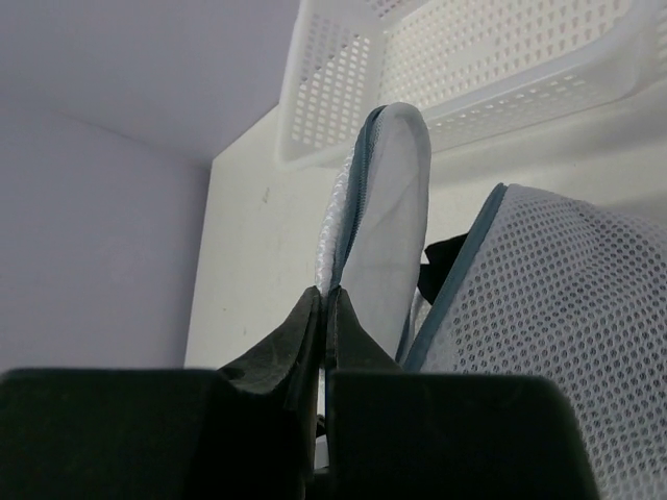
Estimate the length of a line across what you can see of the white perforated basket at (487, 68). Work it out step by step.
True size ≈ 33.2 cm
Edges: (283, 84), (636, 84)
Size in the image = 636 - 283 = 353 px
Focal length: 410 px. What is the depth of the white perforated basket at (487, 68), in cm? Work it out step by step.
Depth = focal length · true size / size in the image = 410 · 33.2 / 353 = 38.6 cm
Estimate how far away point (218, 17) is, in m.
0.550
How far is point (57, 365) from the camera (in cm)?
66.6
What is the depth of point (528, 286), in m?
0.191
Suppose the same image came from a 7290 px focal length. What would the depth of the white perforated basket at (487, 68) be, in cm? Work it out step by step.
Depth = focal length · true size / size in the image = 7290 · 33.2 / 353 = 685.6 cm
